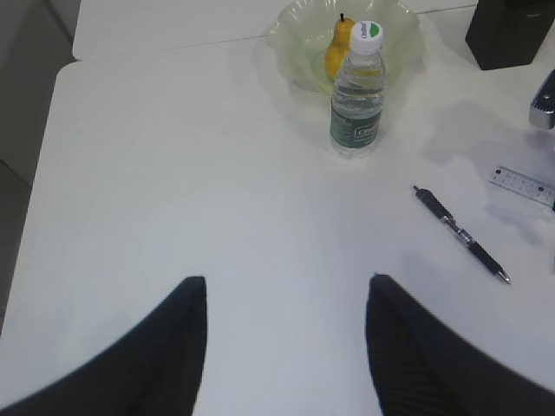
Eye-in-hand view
What's the approach-axis offset to the pen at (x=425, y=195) from the fingertips?
(A) 37.6 cm
(B) 20.7 cm

A

relative position of the bottle wrt fingertips in gripper coords
(A) left: 8.3 cm, up: 2.3 cm, forward: 36.1 cm
(B) left: 8.3 cm, down: 2.3 cm, forward: 36.1 cm
(C) right: 8.3 cm, down: 2.3 cm, forward: 36.1 cm
(D) right: 8.3 cm, up: 2.3 cm, forward: 36.1 cm

D

Relative to my fingertips, how far to the side is the pen?
(A) right: 17.1 cm
(B) left: 17.1 cm

A

